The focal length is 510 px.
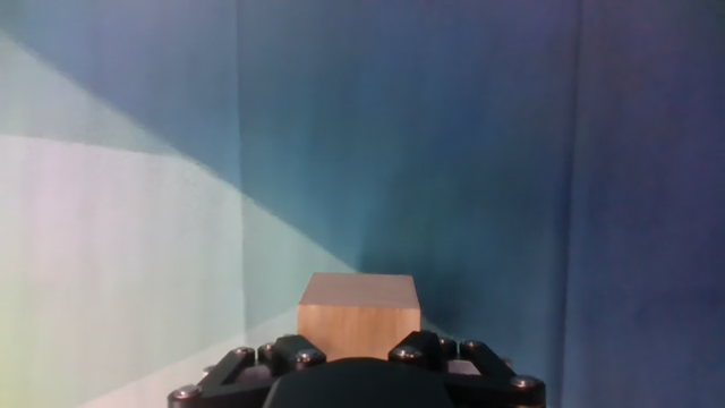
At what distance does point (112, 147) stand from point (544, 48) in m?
0.270

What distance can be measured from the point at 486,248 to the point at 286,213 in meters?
0.128

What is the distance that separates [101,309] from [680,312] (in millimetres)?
367

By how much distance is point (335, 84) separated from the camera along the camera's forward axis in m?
0.311

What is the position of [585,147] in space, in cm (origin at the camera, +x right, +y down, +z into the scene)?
(13.3, -3.1, 31.1)

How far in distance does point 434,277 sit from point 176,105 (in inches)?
7.57

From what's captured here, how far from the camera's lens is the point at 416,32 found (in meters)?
0.307

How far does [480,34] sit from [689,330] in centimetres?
22.5

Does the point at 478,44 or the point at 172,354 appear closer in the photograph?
the point at 478,44

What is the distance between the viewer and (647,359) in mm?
325

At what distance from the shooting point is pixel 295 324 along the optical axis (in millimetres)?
328

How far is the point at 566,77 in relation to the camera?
0.307 m

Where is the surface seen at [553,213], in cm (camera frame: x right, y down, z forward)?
(11.6, 0.9, 31.6)

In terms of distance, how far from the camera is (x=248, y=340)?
0.331 meters

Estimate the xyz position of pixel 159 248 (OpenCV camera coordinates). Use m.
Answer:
(-0.131, 0.031, 0.326)

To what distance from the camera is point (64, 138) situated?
0.320 m

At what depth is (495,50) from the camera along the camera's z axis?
1.006ft

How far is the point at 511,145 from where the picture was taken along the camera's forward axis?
1.025 ft

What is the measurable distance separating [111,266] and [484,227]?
23.8 cm
